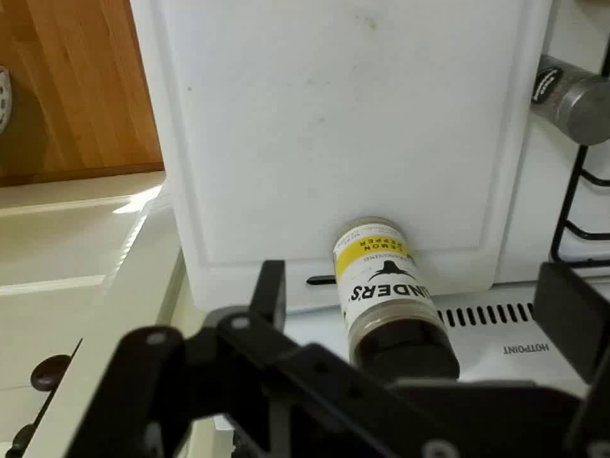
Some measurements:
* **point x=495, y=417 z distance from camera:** 8.6 centimetres
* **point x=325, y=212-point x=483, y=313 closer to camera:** point x=325, y=212
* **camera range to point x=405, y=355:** 28.1 centimetres
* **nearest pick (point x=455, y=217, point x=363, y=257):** point x=363, y=257
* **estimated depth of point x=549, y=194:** 43.5 centimetres
